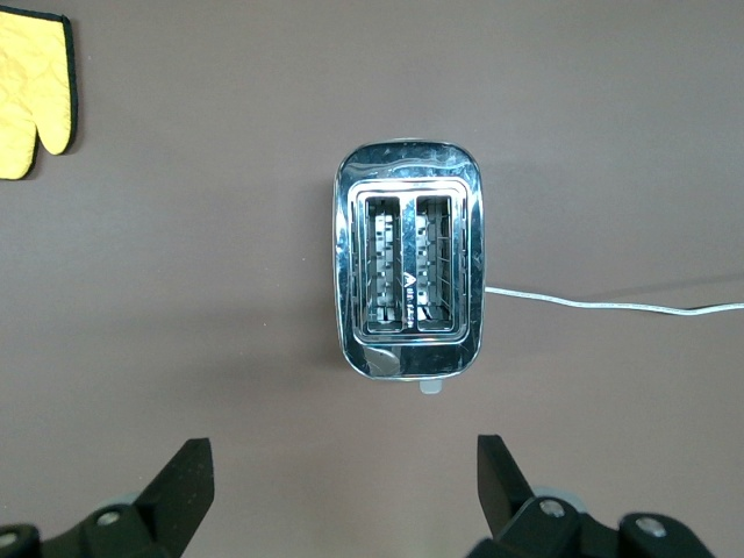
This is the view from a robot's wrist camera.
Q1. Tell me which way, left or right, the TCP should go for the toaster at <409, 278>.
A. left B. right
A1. B

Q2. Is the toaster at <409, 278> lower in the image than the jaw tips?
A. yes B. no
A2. B

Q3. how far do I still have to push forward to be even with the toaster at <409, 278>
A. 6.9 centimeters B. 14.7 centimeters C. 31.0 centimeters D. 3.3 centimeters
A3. C

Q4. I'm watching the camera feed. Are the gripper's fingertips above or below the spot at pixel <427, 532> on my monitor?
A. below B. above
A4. B

